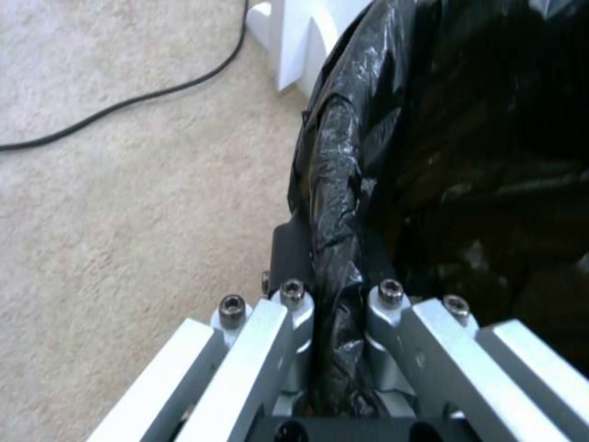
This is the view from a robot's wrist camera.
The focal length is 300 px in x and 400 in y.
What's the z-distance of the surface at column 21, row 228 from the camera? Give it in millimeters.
365 mm from the camera.

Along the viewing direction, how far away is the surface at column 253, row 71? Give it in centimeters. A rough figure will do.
The camera is 53 cm from the surface at column 253, row 71.

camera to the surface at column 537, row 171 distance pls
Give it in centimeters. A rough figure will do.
Roughly 19 cm from the viewpoint.

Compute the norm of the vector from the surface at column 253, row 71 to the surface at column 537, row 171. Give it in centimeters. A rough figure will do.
It comes to 44 cm.

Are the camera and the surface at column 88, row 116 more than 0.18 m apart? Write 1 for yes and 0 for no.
1

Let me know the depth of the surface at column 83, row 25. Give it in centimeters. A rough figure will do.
Its depth is about 52 cm.

